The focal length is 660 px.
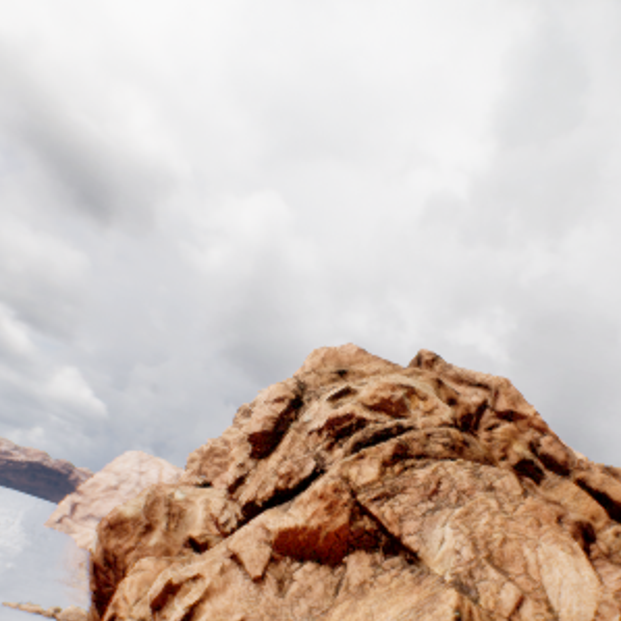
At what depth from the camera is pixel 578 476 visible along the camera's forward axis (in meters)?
35.1

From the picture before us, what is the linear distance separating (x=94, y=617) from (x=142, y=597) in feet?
68.2

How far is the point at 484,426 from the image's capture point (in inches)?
1418

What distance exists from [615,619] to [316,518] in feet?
45.6

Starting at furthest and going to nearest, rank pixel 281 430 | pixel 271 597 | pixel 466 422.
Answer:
pixel 466 422, pixel 281 430, pixel 271 597

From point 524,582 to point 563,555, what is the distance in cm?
276

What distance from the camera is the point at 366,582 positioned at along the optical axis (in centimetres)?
2657

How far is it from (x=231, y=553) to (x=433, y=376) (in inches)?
597

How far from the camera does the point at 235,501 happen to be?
1290 inches

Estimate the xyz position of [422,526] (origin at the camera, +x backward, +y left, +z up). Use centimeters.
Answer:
(-2771, -495, -981)

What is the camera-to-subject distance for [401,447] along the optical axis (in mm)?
30445

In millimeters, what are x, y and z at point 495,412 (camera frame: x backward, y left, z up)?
(-36366, -10446, -6211)

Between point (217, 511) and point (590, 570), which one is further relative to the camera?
point (217, 511)

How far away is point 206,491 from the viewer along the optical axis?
4203 centimetres

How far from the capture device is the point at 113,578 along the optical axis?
43497 millimetres

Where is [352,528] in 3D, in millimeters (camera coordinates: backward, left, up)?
(-27768, -1852, -9885)

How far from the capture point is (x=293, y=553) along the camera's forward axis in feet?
90.8

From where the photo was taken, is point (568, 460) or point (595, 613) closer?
point (595, 613)

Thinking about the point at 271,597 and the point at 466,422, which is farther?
the point at 466,422

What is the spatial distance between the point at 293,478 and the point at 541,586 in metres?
11.9

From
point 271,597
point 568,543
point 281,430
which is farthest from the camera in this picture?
point 281,430

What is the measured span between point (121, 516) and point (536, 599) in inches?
1163

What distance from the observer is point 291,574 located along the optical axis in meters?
27.3
